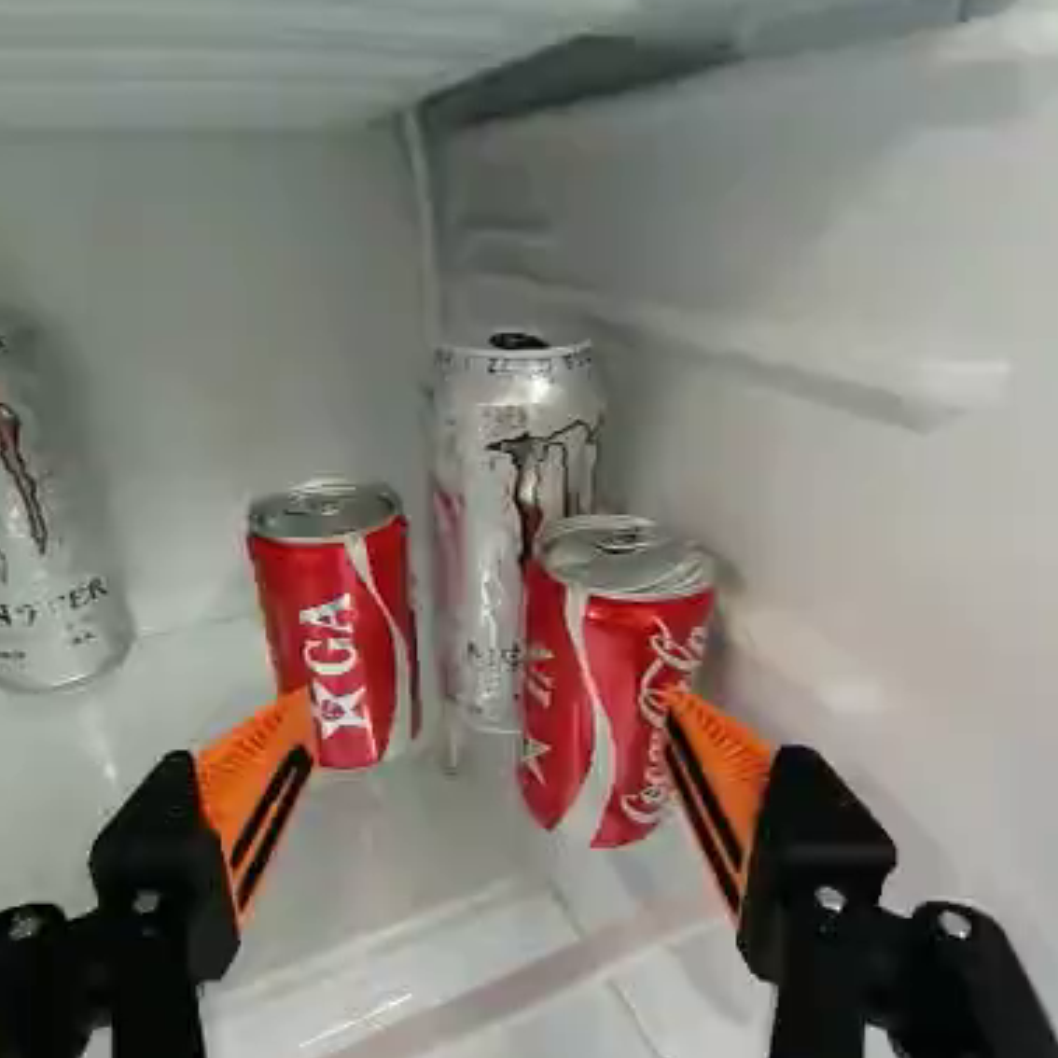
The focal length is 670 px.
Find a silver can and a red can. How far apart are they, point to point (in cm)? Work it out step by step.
Silver can: at (513, 519), depth ≈ 22.9 cm
Red can: at (331, 622), depth ≈ 23.0 cm
Gap in the image plane ≈ 7.2 cm
Depth gap = 23.0 − 22.9 = 0.1 cm
Distance = √(gap in the image plane² + depth gap²) = √(7.2² + 0.1²) = 7.2 cm
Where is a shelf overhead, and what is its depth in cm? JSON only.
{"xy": [124, 15], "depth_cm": 11.4}
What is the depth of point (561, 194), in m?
0.250
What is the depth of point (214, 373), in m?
0.333
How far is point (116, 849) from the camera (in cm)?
11.3
